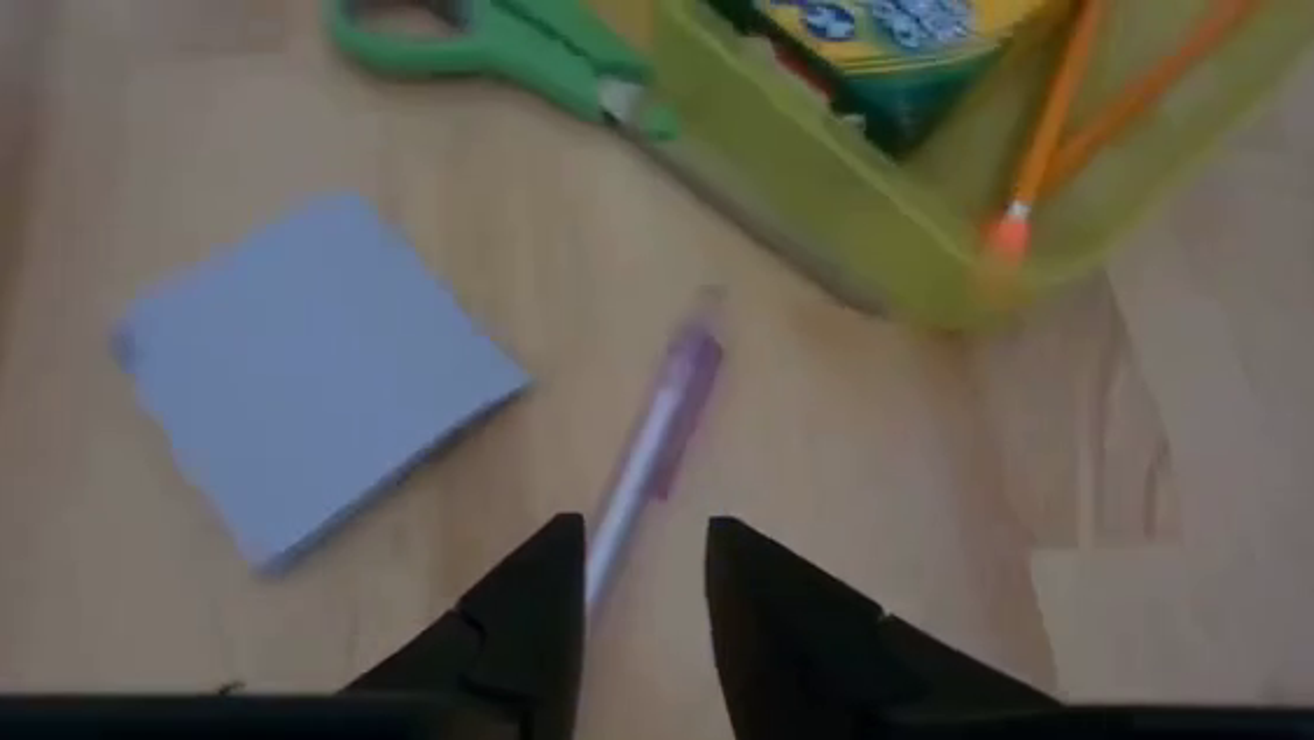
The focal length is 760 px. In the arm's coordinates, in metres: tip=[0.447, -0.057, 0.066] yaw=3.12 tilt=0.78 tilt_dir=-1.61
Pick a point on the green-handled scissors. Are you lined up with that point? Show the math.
Green-handled scissors: at (533, 43)
Spot straight below the gripper: (630, 637)
Offset right in the picture ~ -0.026 m
Offset up in the picture ~ 0.165 m
Picture right, in the arm's axes = (cos(yaw), sin(yaw)) = (cos(3.12), sin(3.12)) = (-1.000, 0.022)
Picture up, in the arm's axes = (-sin(yaw), cos(yaw)) = (-0.022, -1.000)
Move = offset right * picture right + offset up * picture up = -0.026 * (-1.000, 0.022) + 0.165 * (-0.022, -1.000) = (0.022, -0.166) m
New position = tip + move = (0.447, -0.057) + (0.022, -0.166) = (0.469, -0.223) m
Length of the move = sqrt(0.022**2 + (-0.166)**2) = 0.167 m
Lined up (within 0.02 m)? 0.167 >= 0.02, so no
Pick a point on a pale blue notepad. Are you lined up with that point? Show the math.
Pale blue notepad: at (306, 353)
Spot straight below the gripper: (630, 637)
Offset right in the picture ~ -0.077 m
Offset up in the picture ~ 0.063 m
Picture right, in the arm's axes = (cos(yaw), sin(yaw)) = (cos(3.12), sin(3.12)) = (-1.000, 0.022)
Picture up, in the arm's axes = (-sin(yaw), cos(yaw)) = (-0.022, -1.000)
Move = offset right * picture right + offset up * picture up = -0.077 * (-1.000, 0.022) + 0.063 * (-0.022, -1.000) = (0.076, -0.065) m
New position = tip + move = (0.447, -0.057) + (0.076, -0.065) = (0.523, -0.122) m
Length of the move = sqrt(0.076**2 + (-0.065)**2) = 0.100 m
Lined up (within 0.02 m)? 0.100 >= 0.02, so no
